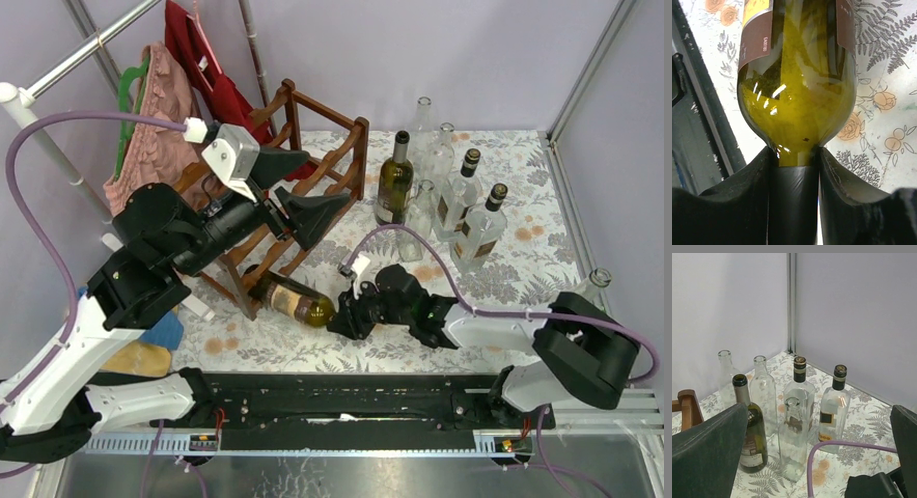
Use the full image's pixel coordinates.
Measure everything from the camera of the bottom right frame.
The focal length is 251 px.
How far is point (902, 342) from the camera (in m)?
0.814
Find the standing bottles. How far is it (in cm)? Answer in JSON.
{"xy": [833, 411], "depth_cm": 60.3}
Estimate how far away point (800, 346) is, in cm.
110.2
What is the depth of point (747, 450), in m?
0.576
